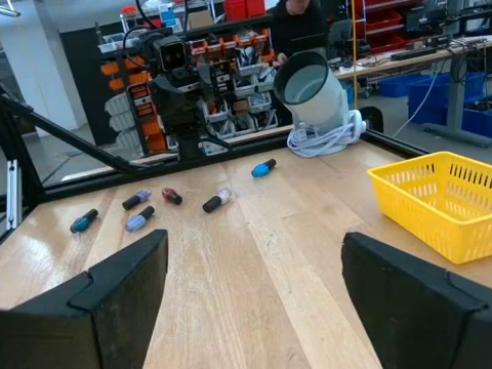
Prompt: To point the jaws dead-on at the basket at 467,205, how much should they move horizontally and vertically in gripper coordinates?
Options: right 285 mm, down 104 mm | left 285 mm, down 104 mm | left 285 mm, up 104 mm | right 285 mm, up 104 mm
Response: right 285 mm, down 104 mm

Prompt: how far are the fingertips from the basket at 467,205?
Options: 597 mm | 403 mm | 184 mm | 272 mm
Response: 403 mm

